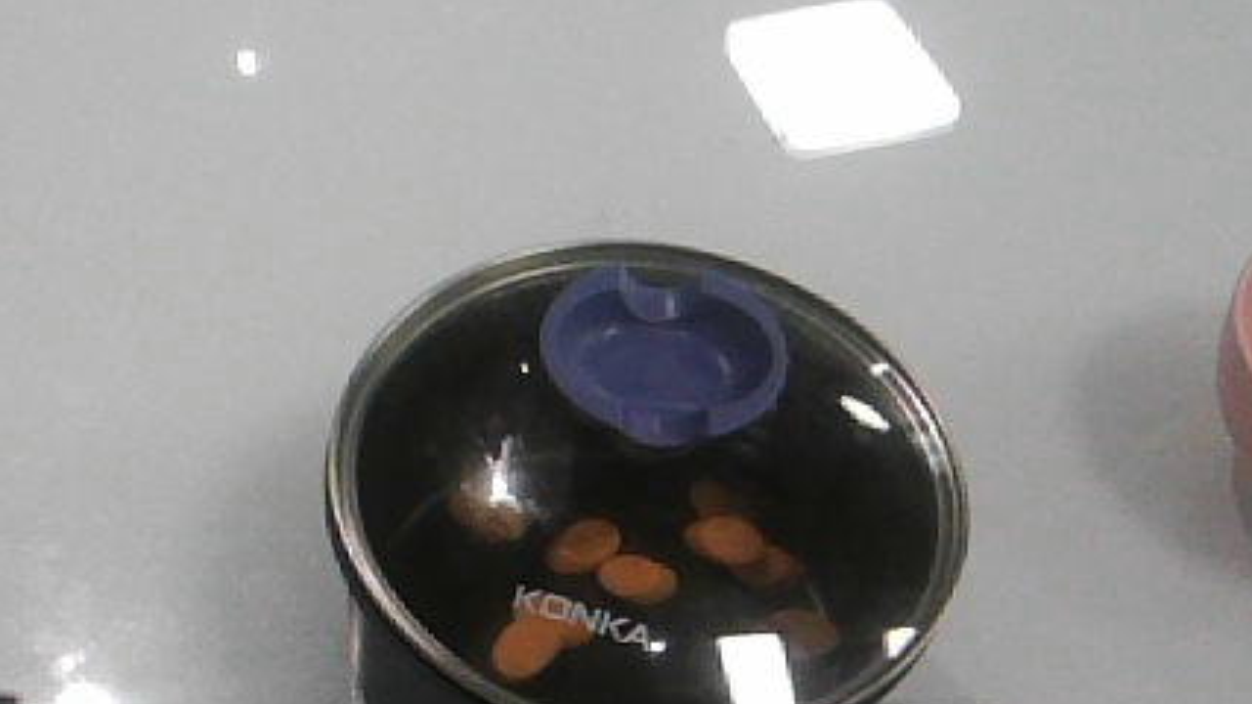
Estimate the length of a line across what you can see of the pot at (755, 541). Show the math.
Actual size ≈ 15.9 cm
Edges: (325, 464), (910, 665)
Size in the image = √((910 - 325)² + (665 - 464)²) = 619 px
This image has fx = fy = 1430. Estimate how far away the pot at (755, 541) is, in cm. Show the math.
Distance = focal length × actual size / size in the image = 1430 × 15.9 / 619 = 36.7 cm
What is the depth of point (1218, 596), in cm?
47.7
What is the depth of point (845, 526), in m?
0.385
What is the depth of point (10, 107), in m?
0.627
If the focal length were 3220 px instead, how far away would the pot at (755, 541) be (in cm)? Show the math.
Distance = focal length × actual size / size in the image = 3220 × 15.9 / 619 = 82.7 cm
